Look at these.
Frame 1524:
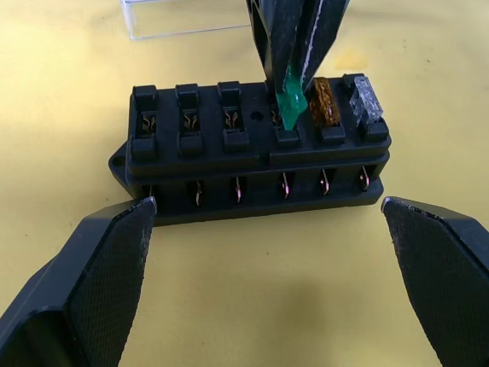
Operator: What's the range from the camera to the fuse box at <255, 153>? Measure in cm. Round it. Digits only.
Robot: 12
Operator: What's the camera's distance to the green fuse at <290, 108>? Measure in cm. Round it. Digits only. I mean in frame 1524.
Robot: 12
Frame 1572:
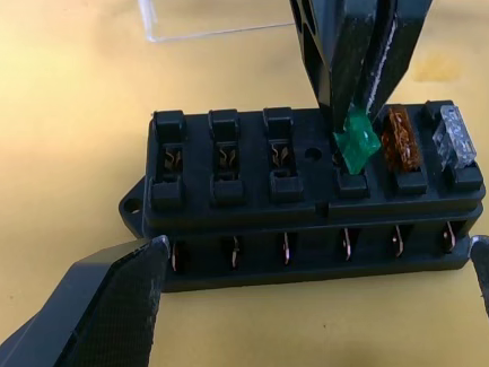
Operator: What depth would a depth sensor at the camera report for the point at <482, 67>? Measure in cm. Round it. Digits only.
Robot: 19
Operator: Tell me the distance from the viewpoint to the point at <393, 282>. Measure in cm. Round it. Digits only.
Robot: 14
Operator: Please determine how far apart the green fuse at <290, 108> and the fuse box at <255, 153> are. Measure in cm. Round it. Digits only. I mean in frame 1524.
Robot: 2
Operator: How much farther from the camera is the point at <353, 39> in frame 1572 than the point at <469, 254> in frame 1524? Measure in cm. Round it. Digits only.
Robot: 3
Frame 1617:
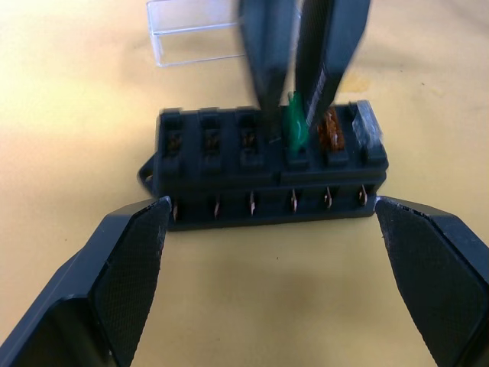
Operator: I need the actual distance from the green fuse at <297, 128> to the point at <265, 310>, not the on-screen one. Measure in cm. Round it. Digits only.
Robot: 7
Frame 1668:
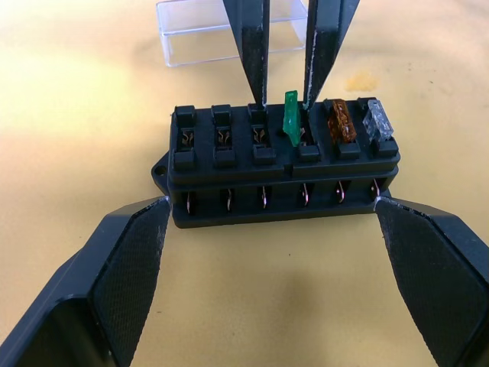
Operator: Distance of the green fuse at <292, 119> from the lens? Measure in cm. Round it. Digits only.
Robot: 13
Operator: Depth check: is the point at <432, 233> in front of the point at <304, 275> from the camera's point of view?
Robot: yes
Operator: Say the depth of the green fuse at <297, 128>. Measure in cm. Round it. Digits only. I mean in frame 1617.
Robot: 12
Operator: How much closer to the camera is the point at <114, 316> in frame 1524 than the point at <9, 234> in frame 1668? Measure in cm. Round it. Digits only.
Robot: 6
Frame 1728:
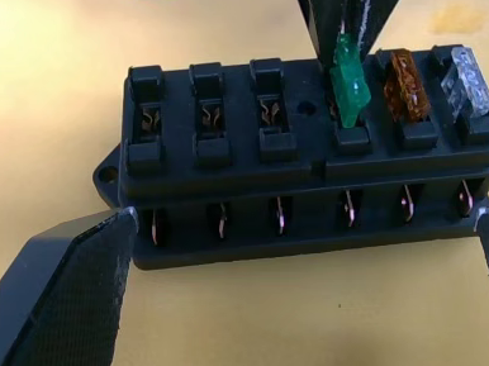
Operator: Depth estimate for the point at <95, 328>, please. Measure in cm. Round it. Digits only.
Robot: 8
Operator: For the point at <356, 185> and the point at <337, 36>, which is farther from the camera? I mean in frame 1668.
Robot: point at <356, 185>
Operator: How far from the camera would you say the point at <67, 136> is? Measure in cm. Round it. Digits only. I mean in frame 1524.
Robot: 16
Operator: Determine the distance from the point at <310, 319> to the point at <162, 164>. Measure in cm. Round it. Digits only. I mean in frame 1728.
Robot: 6
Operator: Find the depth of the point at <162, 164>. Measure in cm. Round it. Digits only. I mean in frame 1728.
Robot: 13
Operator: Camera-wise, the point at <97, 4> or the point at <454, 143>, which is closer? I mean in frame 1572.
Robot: point at <454, 143>
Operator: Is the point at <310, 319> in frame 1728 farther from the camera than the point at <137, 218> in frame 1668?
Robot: yes
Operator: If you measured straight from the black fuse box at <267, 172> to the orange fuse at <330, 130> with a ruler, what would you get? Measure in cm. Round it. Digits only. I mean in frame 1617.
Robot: 3
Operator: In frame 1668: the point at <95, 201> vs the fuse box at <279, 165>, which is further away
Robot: point at <95, 201>
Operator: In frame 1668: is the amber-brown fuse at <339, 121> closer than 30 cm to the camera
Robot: yes
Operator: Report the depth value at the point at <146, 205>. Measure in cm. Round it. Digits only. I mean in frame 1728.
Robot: 13
